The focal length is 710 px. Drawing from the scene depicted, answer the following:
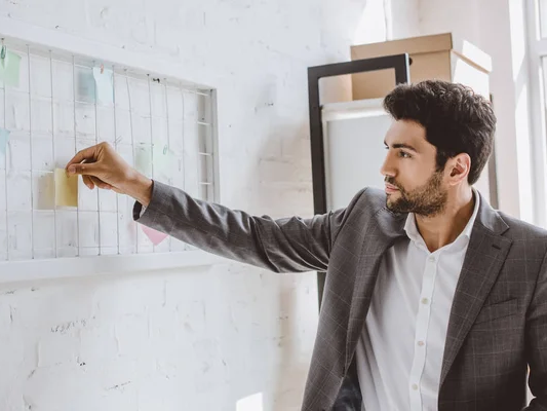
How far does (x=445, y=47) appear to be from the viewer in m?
2.10

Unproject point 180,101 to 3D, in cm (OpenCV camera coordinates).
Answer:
(-21, -24, 164)

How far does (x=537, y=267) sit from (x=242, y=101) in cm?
87

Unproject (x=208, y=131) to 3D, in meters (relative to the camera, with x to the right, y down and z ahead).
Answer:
(-0.16, -0.18, 1.72)

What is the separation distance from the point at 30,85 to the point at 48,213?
0.23m

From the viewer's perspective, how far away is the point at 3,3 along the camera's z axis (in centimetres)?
124

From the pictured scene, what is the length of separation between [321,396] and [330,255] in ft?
1.01

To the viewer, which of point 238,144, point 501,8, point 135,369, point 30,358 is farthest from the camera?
point 501,8

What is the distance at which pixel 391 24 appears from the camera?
2820 mm

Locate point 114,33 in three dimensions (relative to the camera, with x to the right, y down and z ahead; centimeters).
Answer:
(-33, -36, 148)

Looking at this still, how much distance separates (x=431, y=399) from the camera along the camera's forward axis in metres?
1.45

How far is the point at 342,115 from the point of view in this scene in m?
2.13

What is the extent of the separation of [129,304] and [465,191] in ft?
2.54

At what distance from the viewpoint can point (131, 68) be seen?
1467 millimetres

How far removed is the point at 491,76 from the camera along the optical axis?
3017 millimetres

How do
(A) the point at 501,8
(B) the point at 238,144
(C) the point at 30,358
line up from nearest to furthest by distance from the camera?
(C) the point at 30,358, (B) the point at 238,144, (A) the point at 501,8

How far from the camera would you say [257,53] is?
1970 millimetres

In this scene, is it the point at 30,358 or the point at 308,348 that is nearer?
the point at 30,358

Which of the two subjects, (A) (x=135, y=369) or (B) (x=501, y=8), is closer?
(A) (x=135, y=369)

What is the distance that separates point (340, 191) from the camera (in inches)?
83.3

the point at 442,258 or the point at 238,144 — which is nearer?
the point at 442,258

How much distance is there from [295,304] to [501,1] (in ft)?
5.46

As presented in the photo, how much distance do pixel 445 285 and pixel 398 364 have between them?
194 millimetres
